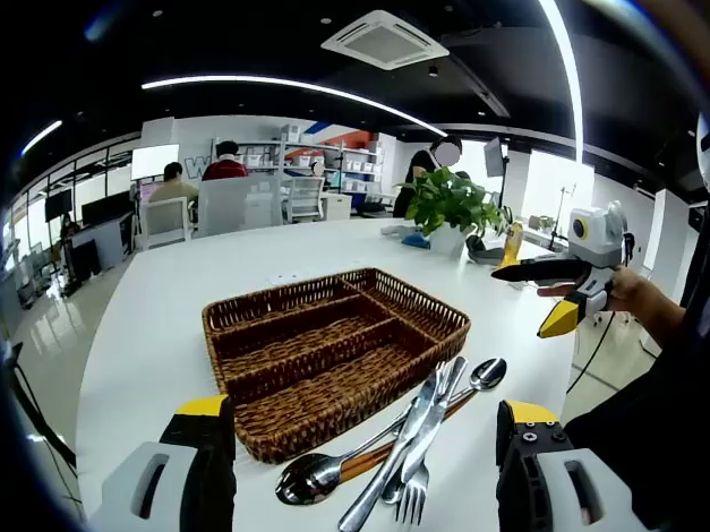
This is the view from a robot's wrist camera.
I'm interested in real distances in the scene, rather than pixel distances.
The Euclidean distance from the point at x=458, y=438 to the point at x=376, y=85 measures 4280 mm.
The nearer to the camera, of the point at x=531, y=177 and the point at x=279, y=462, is the point at x=279, y=462.
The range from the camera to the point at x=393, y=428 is 212 mm.
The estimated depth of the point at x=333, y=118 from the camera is 4011 mm.
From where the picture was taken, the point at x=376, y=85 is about 3088 mm away.
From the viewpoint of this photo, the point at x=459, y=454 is 174 mm away.
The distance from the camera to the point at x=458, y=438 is 194 mm.
